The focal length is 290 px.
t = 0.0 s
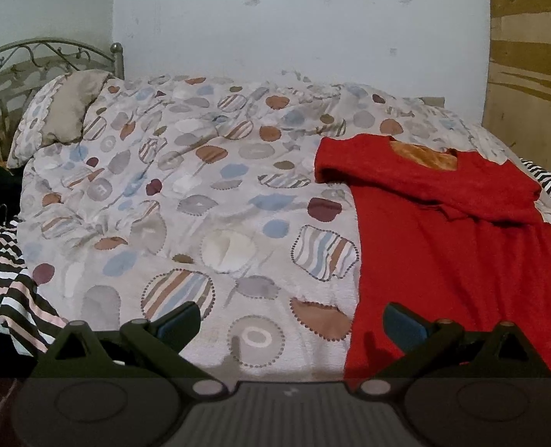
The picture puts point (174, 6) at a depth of 128 centimeters.
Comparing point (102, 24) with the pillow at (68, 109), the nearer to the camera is the pillow at (68, 109).
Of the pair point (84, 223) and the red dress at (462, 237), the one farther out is point (84, 223).
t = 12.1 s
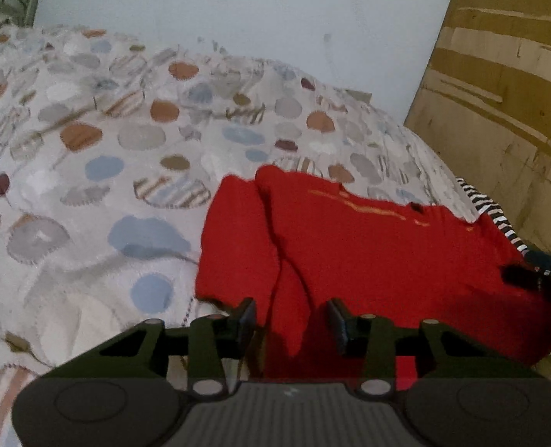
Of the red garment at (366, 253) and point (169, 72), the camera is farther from point (169, 72).
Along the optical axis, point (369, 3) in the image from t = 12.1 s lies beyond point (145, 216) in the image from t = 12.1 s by 86 centimeters.
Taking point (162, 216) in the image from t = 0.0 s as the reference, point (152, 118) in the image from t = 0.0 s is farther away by 27 centimeters.
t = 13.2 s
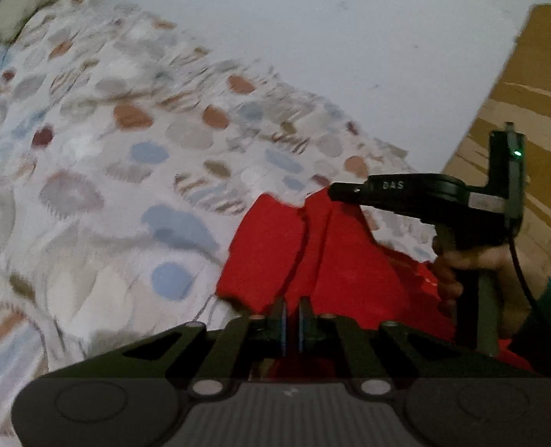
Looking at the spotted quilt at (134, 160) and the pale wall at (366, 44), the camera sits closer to the spotted quilt.
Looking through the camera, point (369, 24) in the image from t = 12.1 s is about 117 centimeters away.
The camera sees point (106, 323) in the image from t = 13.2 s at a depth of 15 centimeters.
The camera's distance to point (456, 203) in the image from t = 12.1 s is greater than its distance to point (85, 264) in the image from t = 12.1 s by 35 centimeters.
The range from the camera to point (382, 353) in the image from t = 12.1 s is 8 centimeters.
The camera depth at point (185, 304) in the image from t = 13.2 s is 19 centimeters.
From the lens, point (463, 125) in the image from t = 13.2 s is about 134 centimeters away.
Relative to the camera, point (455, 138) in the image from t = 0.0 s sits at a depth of 63 centimeters.
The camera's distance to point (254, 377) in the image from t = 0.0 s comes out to 21 centimeters.
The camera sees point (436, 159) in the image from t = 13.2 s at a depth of 145 centimeters.
